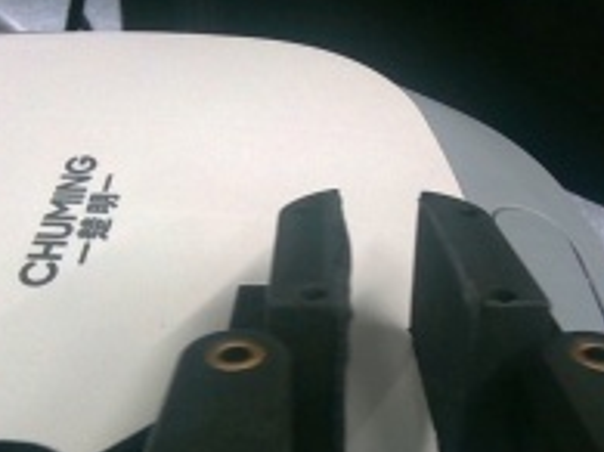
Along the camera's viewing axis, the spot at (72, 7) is 36 inches out.
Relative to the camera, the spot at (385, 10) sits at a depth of 54 inches.
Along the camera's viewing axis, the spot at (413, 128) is 7 inches out.
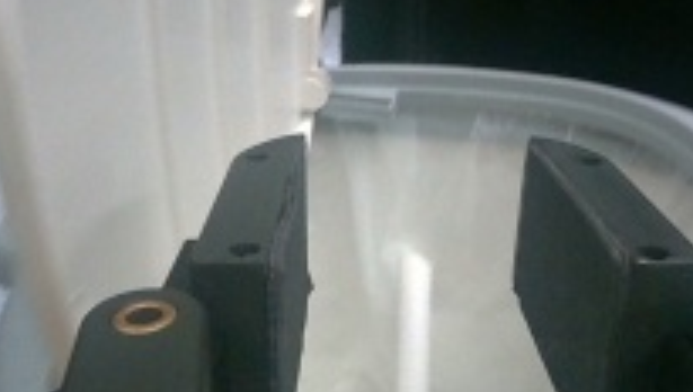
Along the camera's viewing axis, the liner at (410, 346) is 12 inches out.
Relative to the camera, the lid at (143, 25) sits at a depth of 5 inches.
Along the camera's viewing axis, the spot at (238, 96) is 7 inches out.
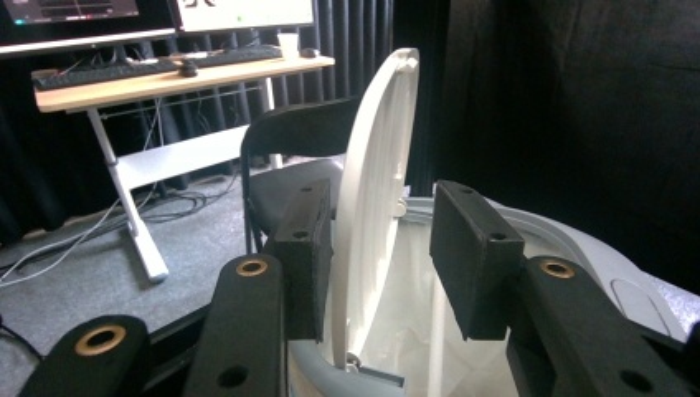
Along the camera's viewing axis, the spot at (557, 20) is 45 inches out.
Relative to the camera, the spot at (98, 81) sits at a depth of 46 inches.
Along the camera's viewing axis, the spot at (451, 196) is 4 inches out.
